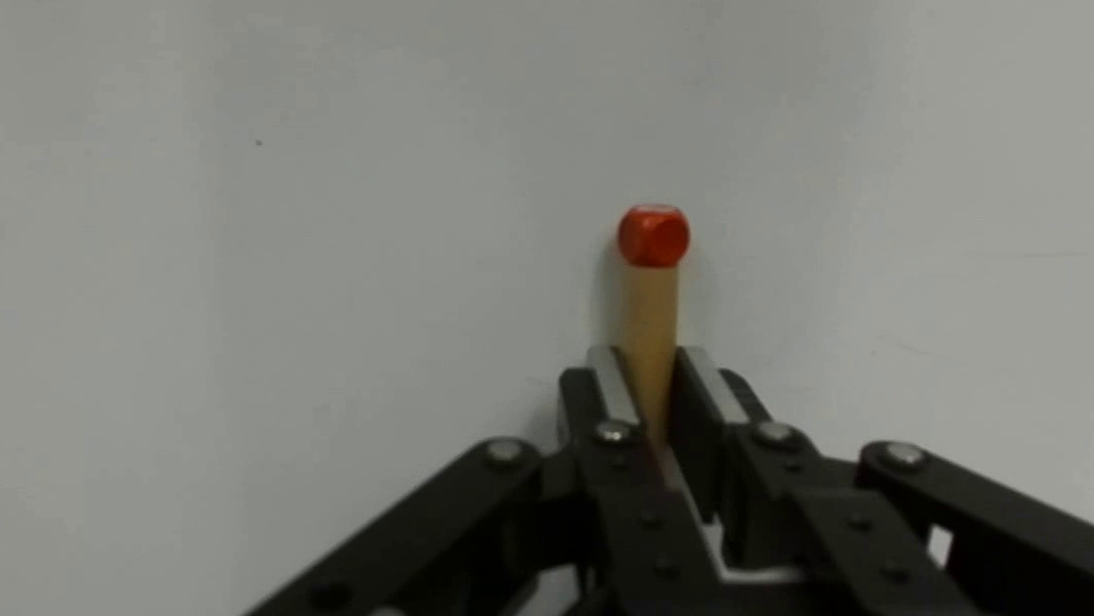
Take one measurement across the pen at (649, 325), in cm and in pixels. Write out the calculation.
Real size ≈ 1.2 cm
Opposite edges: (619, 325), (677, 325)
Size in pixels = 677 − 619 = 58 px
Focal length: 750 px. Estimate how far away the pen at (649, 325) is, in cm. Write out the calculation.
Distance = focal length × real size ÷ size in pixels = 750 × 1.2 ÷ 58 = 15.5 cm
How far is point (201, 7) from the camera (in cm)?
16.0
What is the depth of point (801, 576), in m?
0.098
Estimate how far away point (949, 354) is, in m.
0.165
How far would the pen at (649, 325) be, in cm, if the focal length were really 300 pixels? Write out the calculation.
Distance = focal length × real size ÷ size in pixels = 300 × 1.2 ÷ 58 = 6.2 cm
